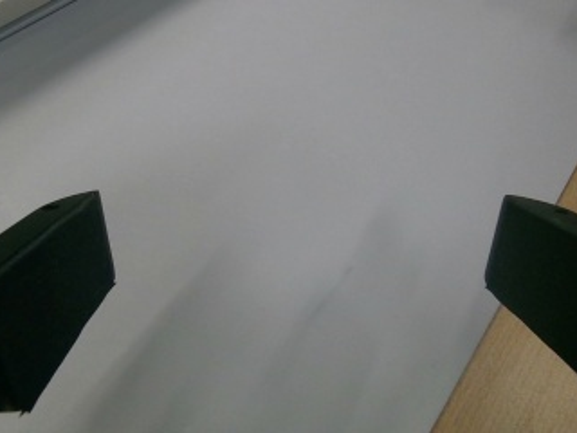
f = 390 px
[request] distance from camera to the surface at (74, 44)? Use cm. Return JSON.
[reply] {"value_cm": 18.3}
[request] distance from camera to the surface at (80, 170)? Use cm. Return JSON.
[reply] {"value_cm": 14.7}
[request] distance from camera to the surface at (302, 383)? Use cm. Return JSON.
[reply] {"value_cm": 11.4}
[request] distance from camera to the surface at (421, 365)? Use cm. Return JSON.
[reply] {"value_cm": 11.9}
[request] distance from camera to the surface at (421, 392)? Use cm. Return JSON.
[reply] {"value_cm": 11.5}
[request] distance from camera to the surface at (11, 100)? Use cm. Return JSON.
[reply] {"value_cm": 16.3}
